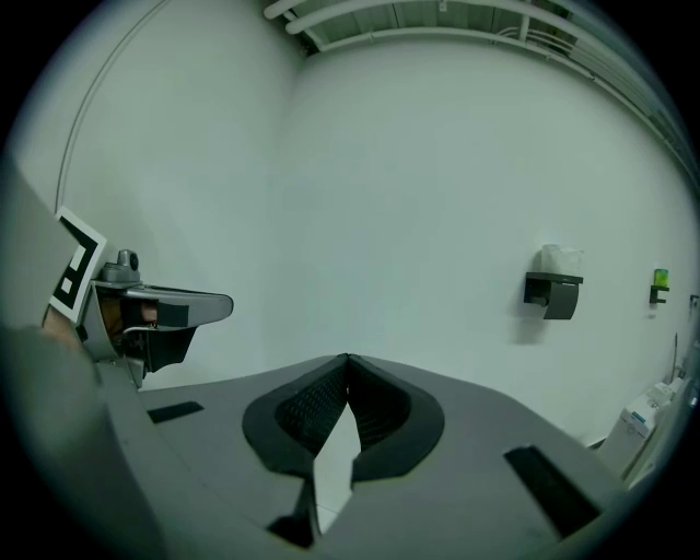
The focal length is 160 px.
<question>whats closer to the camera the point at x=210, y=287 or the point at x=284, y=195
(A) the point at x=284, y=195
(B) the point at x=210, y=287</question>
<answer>B</answer>
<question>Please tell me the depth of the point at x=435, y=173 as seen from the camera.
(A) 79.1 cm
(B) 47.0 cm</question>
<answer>B</answer>
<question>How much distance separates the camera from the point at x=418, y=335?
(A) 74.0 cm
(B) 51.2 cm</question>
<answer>B</answer>
